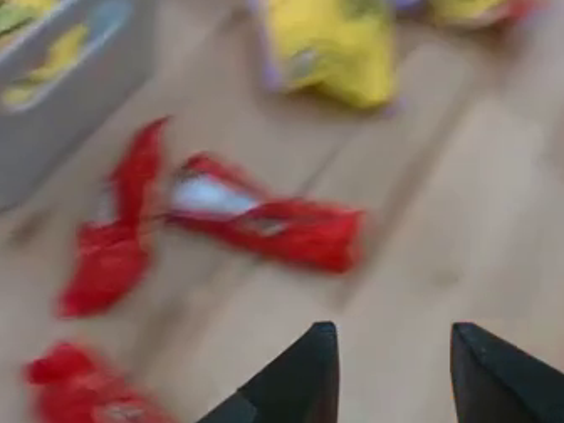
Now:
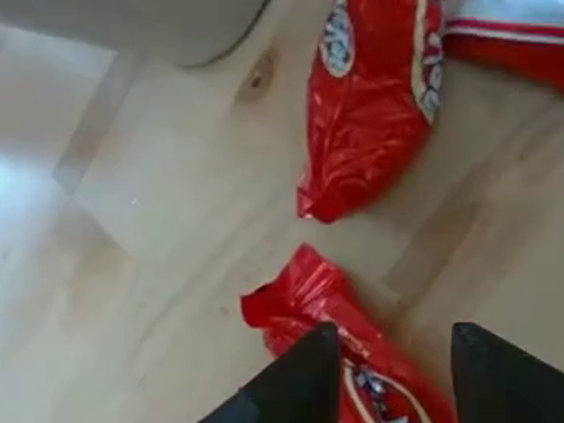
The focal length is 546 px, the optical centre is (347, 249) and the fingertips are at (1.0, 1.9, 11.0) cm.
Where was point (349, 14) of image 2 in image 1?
[112, 193]
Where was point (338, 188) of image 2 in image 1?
[96, 294]
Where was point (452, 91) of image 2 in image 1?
[165, 243]
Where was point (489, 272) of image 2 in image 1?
[187, 348]
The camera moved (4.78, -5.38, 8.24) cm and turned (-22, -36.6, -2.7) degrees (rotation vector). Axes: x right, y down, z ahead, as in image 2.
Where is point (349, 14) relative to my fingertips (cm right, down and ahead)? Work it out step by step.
Same point in image 1: (112, 193)
Lens distortion: small
Corrected for the turn = (112, 193) rotated by (22, 36.6, 2.7) degrees = (483, -40)
Shift in x = 483 - 349 = 134 px
Pixels from centre = 483 - 347 = 136 px
Depth = (focal length * move right - pixels from centre * move ahead) / shift = (546 * 4.78 - 136 * 8.24) / 134 = (2609.88 - 1120.64) / 134 = 1489.24 / 134 = 11.1 cm
Right of the camera = (x - centre x) * depth / focal length = (349 - 347) * 11.1 / 546 = 0.0 cm
Down from the camera = (y - centre y) * depth / focal length = (14 - 249) * 11.1 / 546 = -4.8 cm
Offset = (right, down, depth) - fingertips = (0.0, -4.8, 11.1) - (1.0, 1.9, 11.0) = (-1.0, -6.7, 0.1) cm
Would closing now pinch that exact spot? no
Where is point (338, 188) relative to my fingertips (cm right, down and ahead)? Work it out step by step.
Same point in image 1: (96, 294)
Lens distortion: small
Corrected for the turn = (96, 294) rotated by (22, 36.6, 2.7) degrees = (467, 73)
Shift in x = 467 - 338 = 129 px
Pixels from centre = 467 - 347 = 120 px
Depth = (focal length * move right - pixels from centre * move ahead) / shift = (546 * 4.78 - 120 * 8.24) / 129 = (2609.88 - 988.8) / 129 = 1621.08 / 129 = 12.6 cm
Right of the camera = (x - centre x) * depth / focal length = (338 - 347) * 12.6 / 546 = -0.2 cm
Down from the camera = (y - centre y) * depth / focal length = (188 - 249) * 12.6 / 546 = -1.4 cm
Offset = (right, down, depth) - fingertips = (-0.2, -1.4, 12.6) - (1.0, 1.9, 11.0) = (-1.2, -3.3, 1.6) cm
Would closing now pinch that exact spot? no
